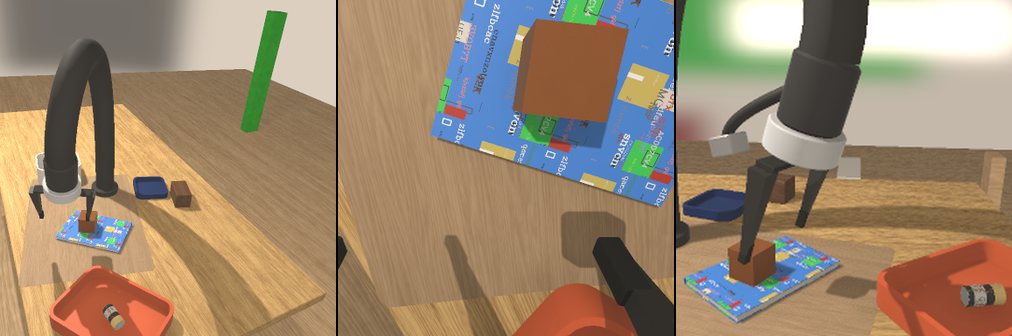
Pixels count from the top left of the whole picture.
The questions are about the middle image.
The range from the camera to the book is 17.3 centimetres.
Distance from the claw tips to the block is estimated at 9.8 centimetres.
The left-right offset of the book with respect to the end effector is 12.0 centimetres right.
